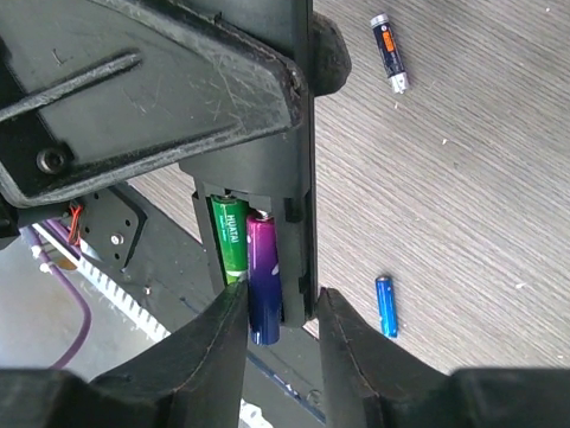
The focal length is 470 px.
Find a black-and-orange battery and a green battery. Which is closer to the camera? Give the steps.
Black-and-orange battery: pixel (379, 24), depth ≈ 25.0 cm
Green battery: pixel (230, 211), depth ≈ 12.9 cm
Depths: 12.9 < 25.0
Closer: green battery
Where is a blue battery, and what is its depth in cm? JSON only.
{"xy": [385, 294], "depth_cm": 30.3}
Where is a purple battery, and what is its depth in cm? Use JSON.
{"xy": [263, 282], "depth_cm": 13.7}
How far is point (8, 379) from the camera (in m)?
0.034
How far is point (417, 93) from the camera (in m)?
0.261
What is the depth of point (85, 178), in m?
0.117
